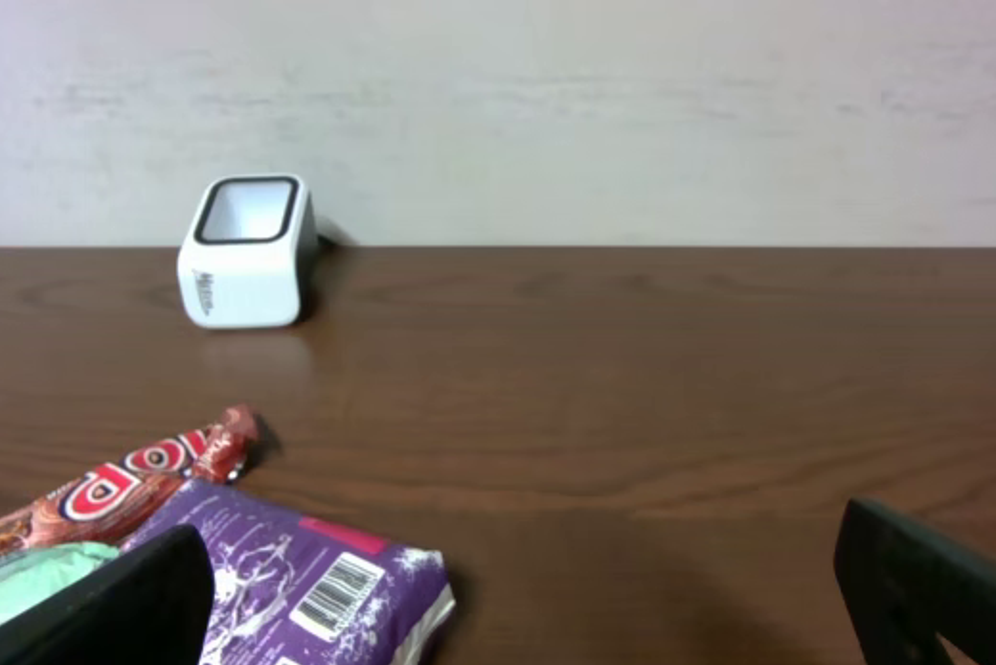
The purple packet @ (332, 606) would end up on which side, right or left, if the picture were turned through 360°?
[A] right [B] left
B

Would a small leftward step of the gripper, as seen by the wrist camera, shrink its side-to-side gap to the purple packet @ (332, 606)?
[A] yes [B] no
A

